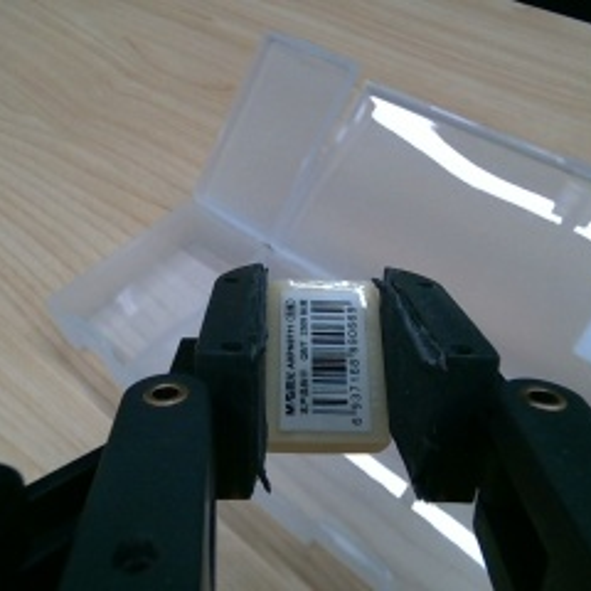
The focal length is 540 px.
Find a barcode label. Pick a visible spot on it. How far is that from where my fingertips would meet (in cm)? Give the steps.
Where the fingertips would meet: pixel (322, 326), depth ≈ 11.2 cm
Barcode label: pixel (321, 313), depth ≈ 10.0 cm
Forward = object depth − fingertip depth = 10.0 − 11.2 = -1.2 cm
Right of the fingertips ≈ -0.1 cm
Down from the fingertips ≈ -0.3 cm
Total distance = √(forward² + right² + down²) = √((-1.2)² + (-0.1)² + (-0.3)²) = 1.2 cm
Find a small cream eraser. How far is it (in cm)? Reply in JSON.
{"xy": [326, 375], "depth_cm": 9.4}
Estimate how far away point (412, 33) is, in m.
0.37
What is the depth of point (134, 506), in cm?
5.3
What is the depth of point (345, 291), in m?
0.10
